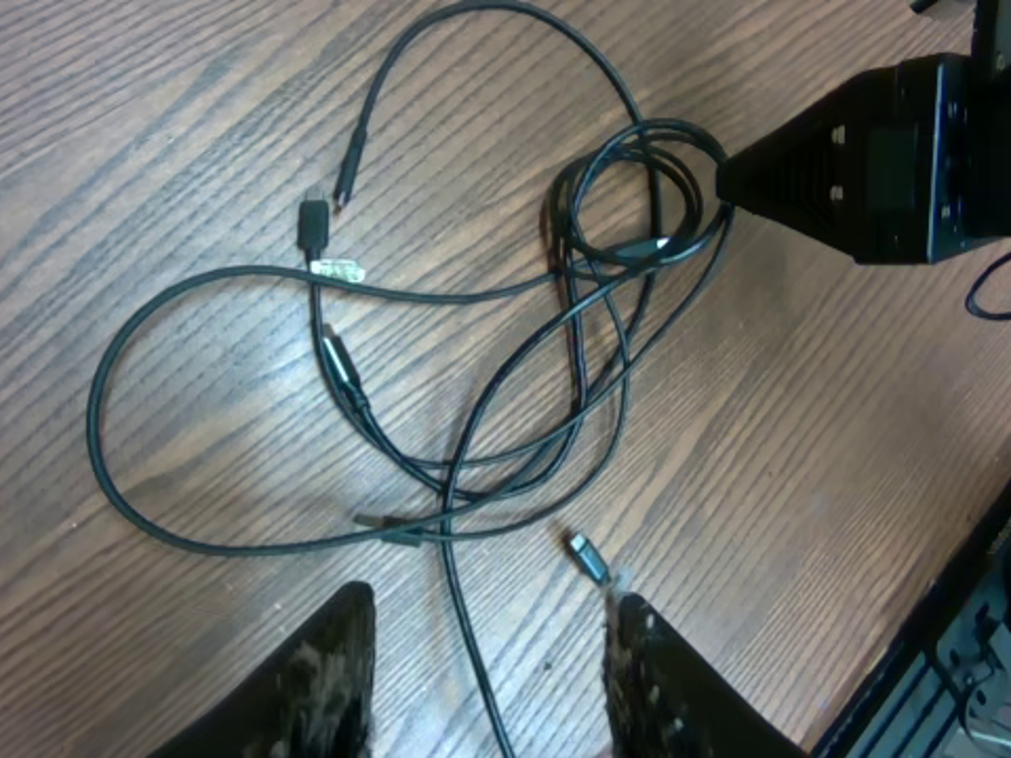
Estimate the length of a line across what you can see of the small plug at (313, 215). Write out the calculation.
Real size: about 3.3 cm
Edge pixels: (313, 190), (313, 260)
Size in the image = 260 - 190 = 70 px
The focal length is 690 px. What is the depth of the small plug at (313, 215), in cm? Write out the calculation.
Depth = focal length * real size / size in the image = 690 * 3.3 / 70 = 32.5 cm
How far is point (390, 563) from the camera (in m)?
0.318
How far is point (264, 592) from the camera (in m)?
0.297
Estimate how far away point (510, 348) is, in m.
0.343
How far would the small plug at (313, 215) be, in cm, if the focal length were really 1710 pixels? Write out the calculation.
Depth = focal length * real size / size in the image = 1710 * 3.3 / 70 = 80.6 cm
